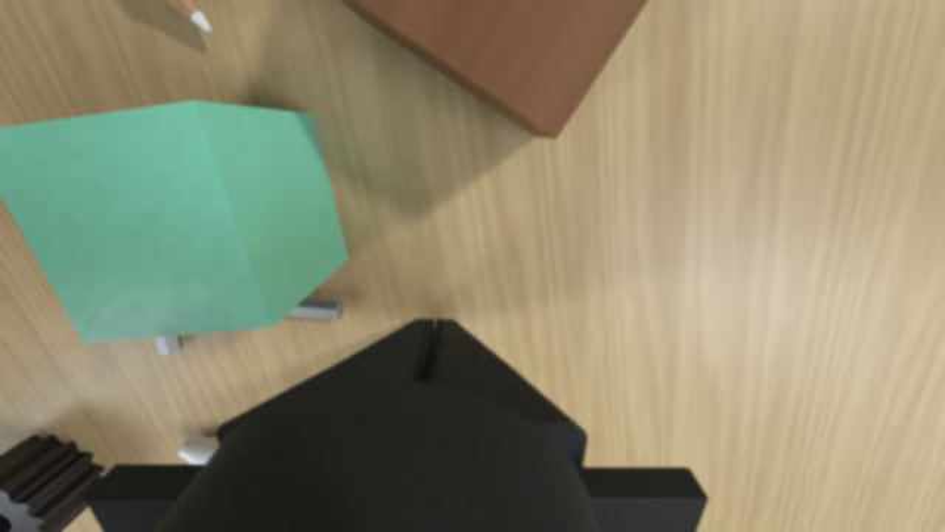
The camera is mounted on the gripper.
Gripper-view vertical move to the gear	Down.
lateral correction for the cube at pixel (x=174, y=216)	3.9 cm left.
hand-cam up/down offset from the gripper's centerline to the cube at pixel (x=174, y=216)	4.2 cm up.
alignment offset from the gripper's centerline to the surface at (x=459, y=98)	0.8 cm right; 6.2 cm up.
